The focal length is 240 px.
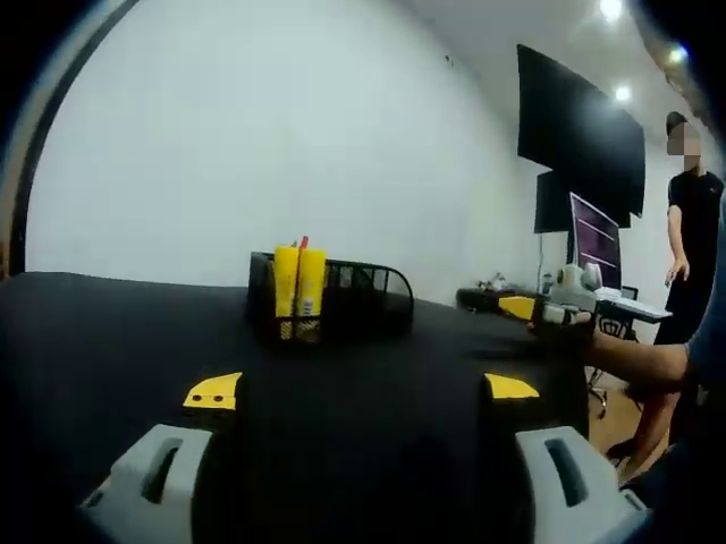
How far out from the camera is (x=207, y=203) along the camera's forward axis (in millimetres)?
473

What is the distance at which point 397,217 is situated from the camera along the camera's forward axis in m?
0.896

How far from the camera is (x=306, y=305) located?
0.882ft

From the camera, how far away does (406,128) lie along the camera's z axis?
0.876 metres

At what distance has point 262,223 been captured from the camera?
58.4cm

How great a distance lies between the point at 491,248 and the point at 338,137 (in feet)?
4.292

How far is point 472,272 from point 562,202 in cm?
69.6

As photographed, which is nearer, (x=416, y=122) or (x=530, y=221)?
(x=416, y=122)

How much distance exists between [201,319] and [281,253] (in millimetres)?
157

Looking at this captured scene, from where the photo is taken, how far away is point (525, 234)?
1.930 meters

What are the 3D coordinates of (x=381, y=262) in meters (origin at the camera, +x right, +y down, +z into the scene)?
(0.050, -0.036, 0.872)

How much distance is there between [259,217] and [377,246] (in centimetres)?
42.5

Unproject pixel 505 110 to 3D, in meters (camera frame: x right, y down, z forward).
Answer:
(1.256, -1.477, 1.553)

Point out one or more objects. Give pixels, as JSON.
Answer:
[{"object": "dark screen", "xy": [581, 142]}, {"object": "standing person", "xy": [687, 244]}, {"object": "lit monitor", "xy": [598, 241]}, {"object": "black table", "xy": [114, 340]}, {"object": "black mesh holder", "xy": [346, 298]}]

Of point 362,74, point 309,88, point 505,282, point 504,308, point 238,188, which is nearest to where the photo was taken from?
point 504,308

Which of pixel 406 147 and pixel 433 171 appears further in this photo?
pixel 433 171

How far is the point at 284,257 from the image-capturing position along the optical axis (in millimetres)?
259

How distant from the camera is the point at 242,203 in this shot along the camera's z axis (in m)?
0.536
